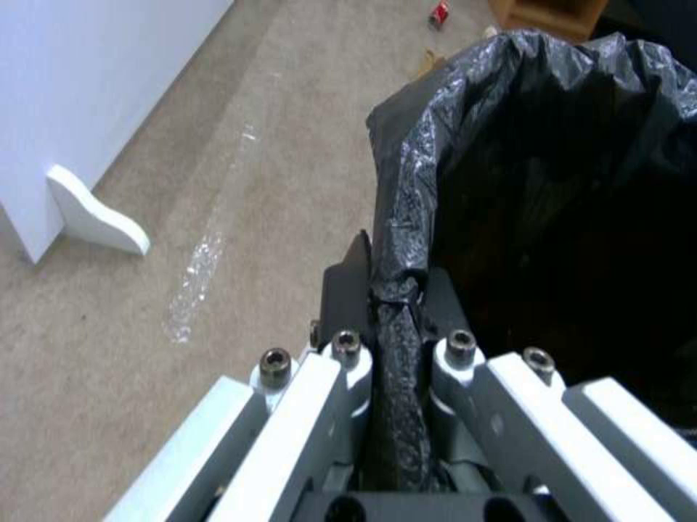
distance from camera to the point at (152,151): 79.1 cm
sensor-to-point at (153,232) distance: 68.0 cm
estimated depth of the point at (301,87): 104.4 cm
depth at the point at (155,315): 59.5 cm
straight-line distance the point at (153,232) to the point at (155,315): 14.9 cm
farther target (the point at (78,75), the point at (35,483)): the point at (78,75)
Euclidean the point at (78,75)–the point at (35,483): 48.1 cm
